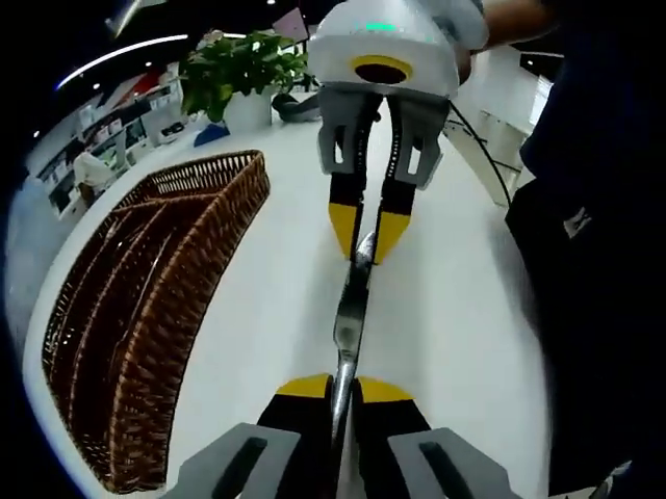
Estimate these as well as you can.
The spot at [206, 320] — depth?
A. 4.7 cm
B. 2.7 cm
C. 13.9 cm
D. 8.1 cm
C
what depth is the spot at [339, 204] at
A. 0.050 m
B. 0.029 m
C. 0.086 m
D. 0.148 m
D
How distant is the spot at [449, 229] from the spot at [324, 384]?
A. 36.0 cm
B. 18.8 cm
B
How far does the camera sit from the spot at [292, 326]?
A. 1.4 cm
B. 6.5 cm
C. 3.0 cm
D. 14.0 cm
D
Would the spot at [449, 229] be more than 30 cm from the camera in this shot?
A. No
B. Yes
A
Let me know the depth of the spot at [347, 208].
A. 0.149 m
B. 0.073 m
A
